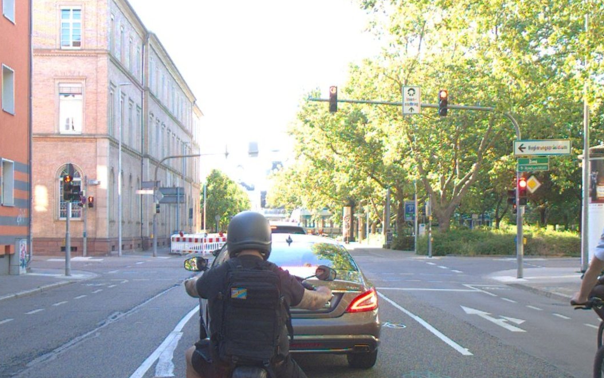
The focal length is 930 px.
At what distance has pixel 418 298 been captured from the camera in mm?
20940

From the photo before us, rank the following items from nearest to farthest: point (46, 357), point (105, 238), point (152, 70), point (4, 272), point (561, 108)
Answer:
point (46, 357), point (4, 272), point (105, 238), point (561, 108), point (152, 70)

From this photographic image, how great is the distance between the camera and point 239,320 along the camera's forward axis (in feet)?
15.9

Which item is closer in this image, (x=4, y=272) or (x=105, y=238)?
(x=4, y=272)

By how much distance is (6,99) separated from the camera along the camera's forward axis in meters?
29.5

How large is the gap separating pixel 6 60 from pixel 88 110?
64.7ft

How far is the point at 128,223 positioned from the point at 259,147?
30.9ft

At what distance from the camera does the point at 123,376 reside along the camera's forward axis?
31.7 feet

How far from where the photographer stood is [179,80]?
78.1 m

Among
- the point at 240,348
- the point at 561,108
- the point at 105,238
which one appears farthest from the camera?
the point at 561,108

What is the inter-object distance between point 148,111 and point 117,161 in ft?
33.4

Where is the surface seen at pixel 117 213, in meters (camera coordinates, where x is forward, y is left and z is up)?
(51.12, 10.19, -1.31)

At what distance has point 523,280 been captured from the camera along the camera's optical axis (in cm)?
2867

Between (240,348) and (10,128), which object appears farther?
(10,128)

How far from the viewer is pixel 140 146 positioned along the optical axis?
196ft

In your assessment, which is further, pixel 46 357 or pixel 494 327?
pixel 494 327

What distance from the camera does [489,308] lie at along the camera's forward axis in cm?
1861

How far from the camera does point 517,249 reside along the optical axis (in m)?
52.0

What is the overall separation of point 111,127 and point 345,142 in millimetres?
25303

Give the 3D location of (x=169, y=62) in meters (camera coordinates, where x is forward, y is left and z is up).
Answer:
(70.36, 9.99, 9.06)

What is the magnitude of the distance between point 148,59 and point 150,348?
166ft

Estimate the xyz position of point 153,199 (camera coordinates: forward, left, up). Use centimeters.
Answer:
(6350, 1017, -71)

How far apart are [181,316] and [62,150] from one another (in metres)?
33.7
